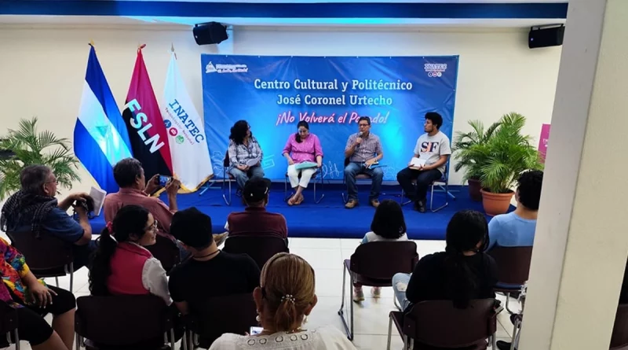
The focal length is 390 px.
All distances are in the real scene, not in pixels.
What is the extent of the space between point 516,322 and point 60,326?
2.43 m

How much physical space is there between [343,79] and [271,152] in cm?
153

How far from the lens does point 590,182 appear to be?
1.33 m

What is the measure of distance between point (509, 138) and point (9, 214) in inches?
194

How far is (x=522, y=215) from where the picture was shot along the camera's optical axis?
2404 mm

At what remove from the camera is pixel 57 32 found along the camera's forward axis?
5727mm

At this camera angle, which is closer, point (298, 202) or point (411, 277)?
point (411, 277)

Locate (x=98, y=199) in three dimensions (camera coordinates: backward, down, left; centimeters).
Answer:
(-269, 17, 149)

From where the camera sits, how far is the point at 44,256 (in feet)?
7.97

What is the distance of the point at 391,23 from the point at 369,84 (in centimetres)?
90

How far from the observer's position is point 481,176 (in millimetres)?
4723

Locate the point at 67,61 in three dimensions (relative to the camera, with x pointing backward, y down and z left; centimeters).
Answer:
(-581, -169, 368)

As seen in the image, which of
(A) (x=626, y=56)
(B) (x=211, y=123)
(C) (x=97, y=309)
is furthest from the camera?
(B) (x=211, y=123)

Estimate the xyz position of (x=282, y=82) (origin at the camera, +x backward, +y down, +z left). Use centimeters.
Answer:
(-570, -136, 47)

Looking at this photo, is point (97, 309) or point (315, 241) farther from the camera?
point (315, 241)

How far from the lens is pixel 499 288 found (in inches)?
91.4

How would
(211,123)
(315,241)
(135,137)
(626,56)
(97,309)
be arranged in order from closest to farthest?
(626,56), (97,309), (315,241), (135,137), (211,123)

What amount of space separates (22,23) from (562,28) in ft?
25.3

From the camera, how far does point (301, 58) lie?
5637 mm

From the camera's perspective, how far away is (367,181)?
6.17m

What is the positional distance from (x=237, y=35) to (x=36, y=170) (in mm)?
4037

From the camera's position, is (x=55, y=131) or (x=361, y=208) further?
(x=55, y=131)

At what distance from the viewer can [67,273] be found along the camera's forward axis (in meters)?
2.59
